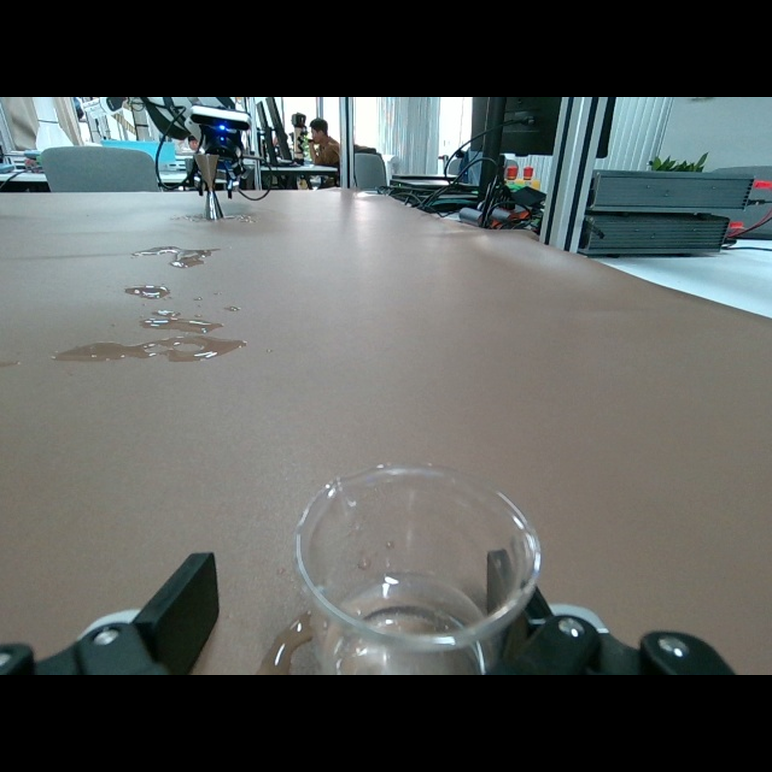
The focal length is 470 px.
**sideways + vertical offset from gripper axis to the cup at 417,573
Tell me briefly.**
Roughly 2.1cm to the right and 0.9cm down.

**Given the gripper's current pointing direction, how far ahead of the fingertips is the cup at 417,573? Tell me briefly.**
0.6cm from the fingertips.

